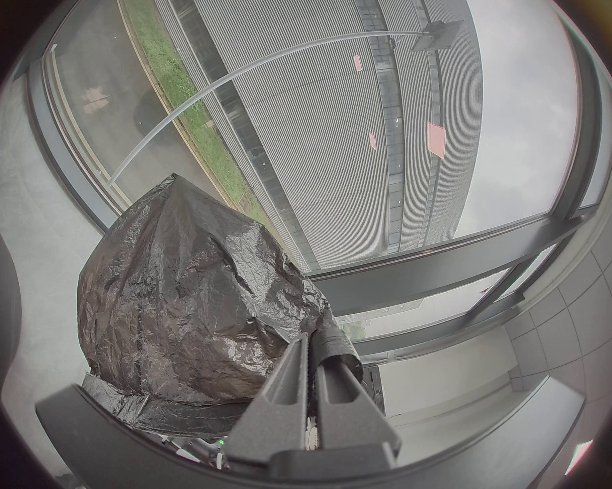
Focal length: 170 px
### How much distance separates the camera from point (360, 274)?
Roughly 623 mm.

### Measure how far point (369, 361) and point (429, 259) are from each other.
Roughly 1775 mm.

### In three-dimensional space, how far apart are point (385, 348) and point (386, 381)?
Roughly 442 mm.

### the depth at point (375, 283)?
Roughly 588 mm.

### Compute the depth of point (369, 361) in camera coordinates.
Roughly 1720 mm.

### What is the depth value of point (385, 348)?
Roughly 1587 mm.

